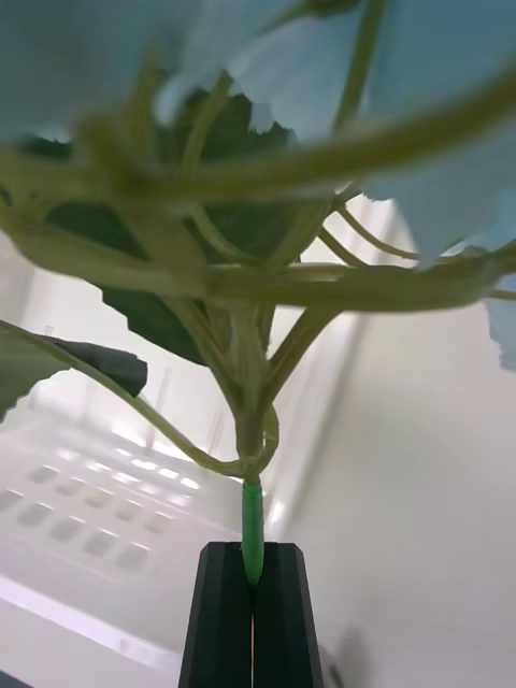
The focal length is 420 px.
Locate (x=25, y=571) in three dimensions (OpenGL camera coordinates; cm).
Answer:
(-13.3, -13.2, -24.2)

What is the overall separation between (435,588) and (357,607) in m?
0.061

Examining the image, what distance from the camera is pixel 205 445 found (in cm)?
32.6

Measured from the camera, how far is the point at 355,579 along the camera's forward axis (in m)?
0.324

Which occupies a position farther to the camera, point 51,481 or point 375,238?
point 51,481

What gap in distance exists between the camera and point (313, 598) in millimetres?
331

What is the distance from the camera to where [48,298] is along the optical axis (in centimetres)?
33.8

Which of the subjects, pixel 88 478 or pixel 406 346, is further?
pixel 88 478

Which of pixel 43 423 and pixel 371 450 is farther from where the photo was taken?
pixel 43 423

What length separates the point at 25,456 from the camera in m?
0.339

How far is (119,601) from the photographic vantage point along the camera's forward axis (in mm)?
240

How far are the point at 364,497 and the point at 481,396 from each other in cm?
11.3

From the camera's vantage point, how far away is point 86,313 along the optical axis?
334mm

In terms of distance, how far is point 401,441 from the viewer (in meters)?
0.311

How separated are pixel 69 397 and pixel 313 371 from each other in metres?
0.198

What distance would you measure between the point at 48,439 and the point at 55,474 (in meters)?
0.032

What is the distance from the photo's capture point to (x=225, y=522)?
1.069 feet

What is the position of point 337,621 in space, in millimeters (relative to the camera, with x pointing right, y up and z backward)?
(64, -219, -329)

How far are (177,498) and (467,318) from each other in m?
0.255

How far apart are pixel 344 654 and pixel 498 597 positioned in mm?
126

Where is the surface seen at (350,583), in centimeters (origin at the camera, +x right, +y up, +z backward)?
(7.4, -18.6, -32.5)
